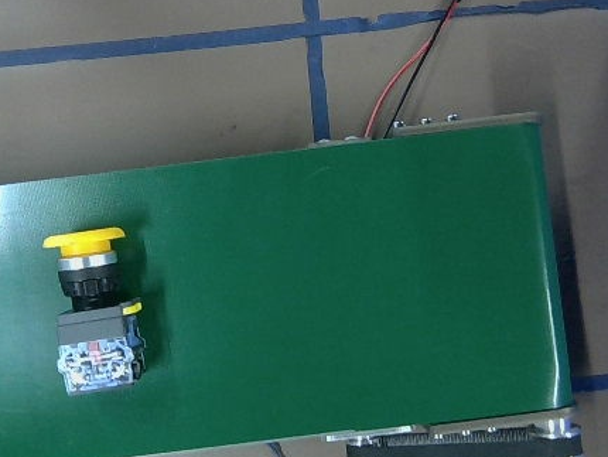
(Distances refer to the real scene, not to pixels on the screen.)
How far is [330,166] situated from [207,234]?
2.91 inches

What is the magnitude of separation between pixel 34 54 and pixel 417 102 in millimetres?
245

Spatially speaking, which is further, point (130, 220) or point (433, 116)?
point (433, 116)

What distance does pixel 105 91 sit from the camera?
0.418 m

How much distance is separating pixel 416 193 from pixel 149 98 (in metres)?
0.183

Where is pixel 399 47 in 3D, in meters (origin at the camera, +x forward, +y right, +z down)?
(0.425, 0.060, -0.114)

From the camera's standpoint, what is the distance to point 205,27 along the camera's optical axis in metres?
0.422

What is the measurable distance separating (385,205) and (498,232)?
0.061m

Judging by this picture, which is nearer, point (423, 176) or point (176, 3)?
point (423, 176)

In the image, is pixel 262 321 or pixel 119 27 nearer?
pixel 262 321

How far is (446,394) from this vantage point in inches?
13.48

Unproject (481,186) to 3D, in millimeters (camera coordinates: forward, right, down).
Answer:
(351, 93, -22)

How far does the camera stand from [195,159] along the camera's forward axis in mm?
417

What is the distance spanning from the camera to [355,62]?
42.3 centimetres

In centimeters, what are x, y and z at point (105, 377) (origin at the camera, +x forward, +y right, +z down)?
(32.6, -10.0, 7.5)

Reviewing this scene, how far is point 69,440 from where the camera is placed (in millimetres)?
335

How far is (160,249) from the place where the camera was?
344mm

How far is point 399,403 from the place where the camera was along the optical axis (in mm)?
341

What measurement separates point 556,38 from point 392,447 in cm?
27.4

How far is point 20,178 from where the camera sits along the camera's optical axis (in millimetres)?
413
